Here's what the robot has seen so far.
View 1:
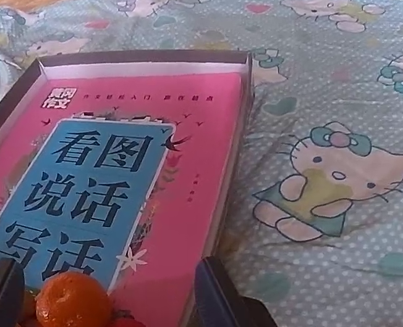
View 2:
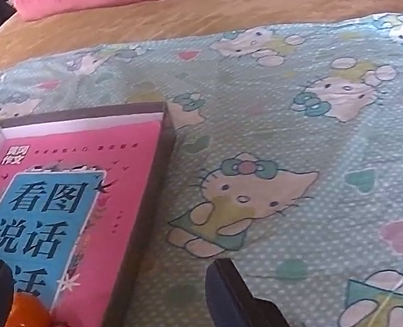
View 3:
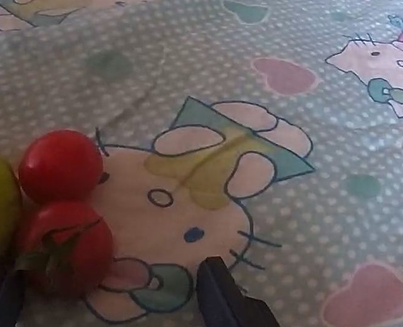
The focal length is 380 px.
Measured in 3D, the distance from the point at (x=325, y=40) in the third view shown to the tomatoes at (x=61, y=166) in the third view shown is 180 mm.
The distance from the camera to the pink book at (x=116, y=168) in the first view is 281 mm.
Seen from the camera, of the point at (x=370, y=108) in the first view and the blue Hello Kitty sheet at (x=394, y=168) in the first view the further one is the point at (x=370, y=108) in the first view.
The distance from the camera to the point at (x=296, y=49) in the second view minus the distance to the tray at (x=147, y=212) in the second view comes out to 168 mm.
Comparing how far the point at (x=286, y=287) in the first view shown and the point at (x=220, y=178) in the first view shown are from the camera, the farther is the point at (x=220, y=178) in the first view shown.
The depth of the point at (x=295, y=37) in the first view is 385 mm.
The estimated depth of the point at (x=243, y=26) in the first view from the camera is 412 mm.
